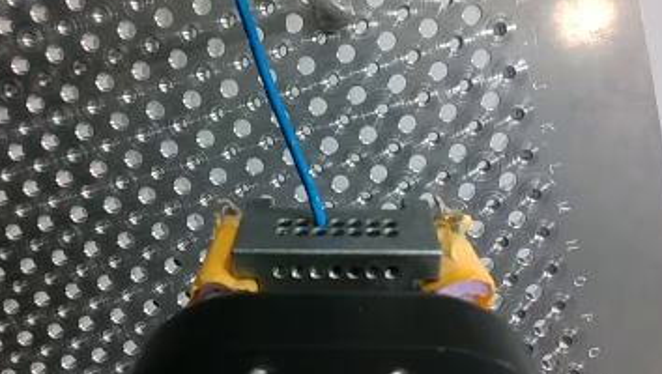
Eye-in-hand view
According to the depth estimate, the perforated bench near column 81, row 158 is 30cm from the camera.
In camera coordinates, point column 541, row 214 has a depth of 30cm.
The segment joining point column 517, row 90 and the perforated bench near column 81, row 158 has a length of 23cm.
